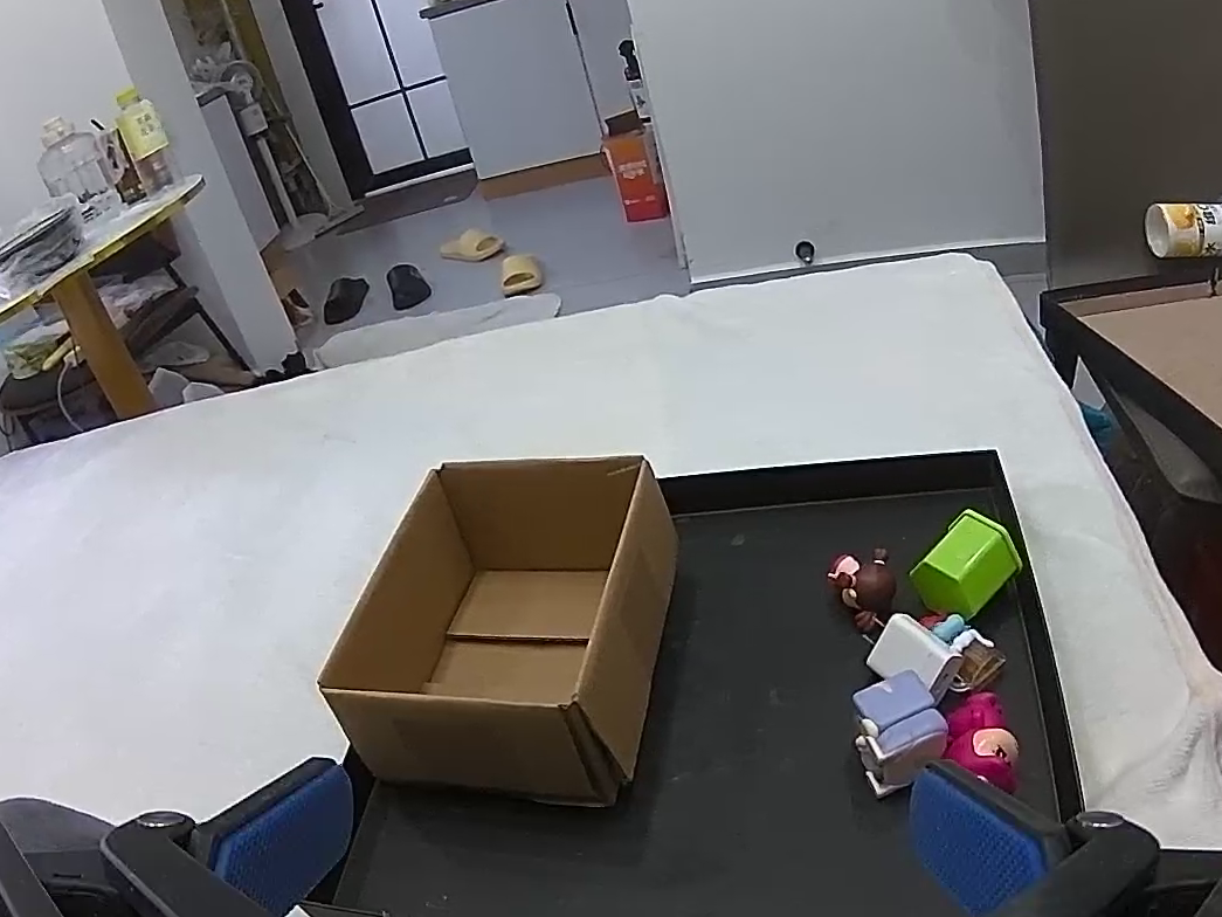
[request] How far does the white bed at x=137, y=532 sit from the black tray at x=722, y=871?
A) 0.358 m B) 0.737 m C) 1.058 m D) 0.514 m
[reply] B
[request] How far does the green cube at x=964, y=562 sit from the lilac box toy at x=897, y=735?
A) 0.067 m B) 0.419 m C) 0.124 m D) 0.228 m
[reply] C
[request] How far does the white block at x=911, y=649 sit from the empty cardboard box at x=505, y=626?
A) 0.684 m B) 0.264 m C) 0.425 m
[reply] B
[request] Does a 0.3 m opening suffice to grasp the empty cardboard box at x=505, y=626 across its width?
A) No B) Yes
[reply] B
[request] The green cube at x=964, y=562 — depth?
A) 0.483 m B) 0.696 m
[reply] A
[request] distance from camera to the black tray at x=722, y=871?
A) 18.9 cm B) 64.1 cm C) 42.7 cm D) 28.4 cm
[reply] C
